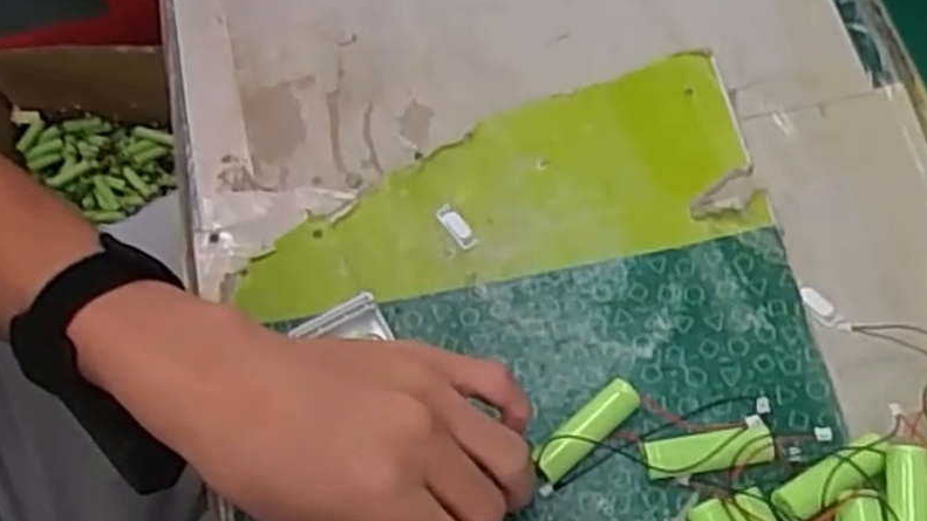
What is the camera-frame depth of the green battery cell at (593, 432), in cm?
35.7
